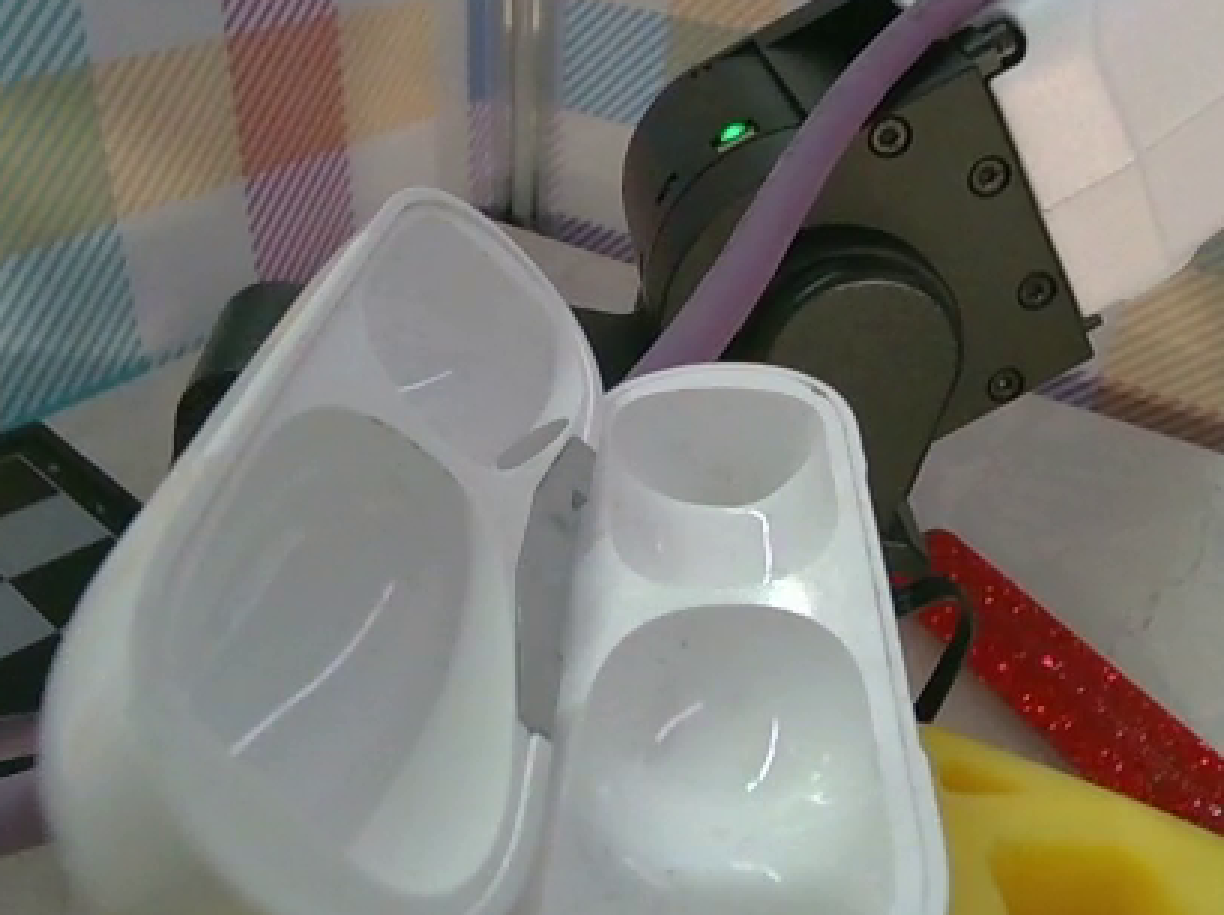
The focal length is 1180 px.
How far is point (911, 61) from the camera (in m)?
0.174
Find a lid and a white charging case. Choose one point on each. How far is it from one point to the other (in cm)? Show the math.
Lid: pixel (342, 569), depth: about 5.9 cm
White charging case: pixel (429, 680), depth: about 6.0 cm
Difference in the image plane: about 0.7 cm
Depth difference = 6.0 - 5.9 = 0.1 cm
Distance = sqrt(difference in the image plane^2 + depth difference^2) = sqrt(0.7^2 + 0.1^2) = 0.7 cm
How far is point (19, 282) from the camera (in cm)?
60.5
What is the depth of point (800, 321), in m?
0.166
